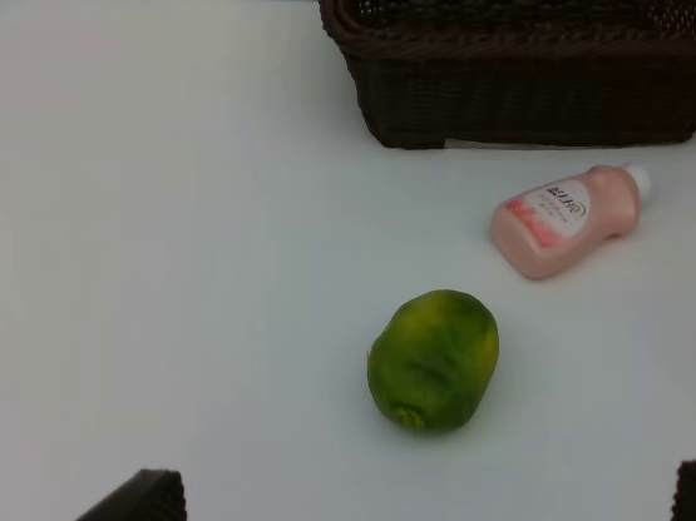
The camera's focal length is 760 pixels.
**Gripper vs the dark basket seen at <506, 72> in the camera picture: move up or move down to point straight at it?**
up

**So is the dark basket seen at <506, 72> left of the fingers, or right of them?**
right

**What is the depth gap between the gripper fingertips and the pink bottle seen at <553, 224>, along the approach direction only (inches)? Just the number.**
12.3

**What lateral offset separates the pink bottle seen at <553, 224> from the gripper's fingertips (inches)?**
right by 3.2

